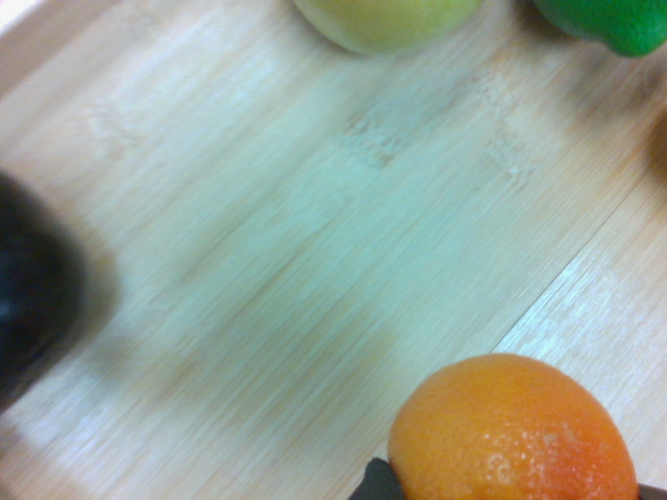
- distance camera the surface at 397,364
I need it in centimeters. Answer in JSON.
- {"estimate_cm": 21.1}
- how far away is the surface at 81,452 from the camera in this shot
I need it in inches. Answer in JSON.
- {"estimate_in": 7.5}
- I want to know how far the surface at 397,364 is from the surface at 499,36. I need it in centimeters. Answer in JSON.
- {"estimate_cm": 12.1}
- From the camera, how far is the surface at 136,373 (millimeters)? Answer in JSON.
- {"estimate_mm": 196}
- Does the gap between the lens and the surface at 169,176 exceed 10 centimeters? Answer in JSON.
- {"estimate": true}
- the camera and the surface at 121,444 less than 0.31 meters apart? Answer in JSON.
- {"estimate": true}
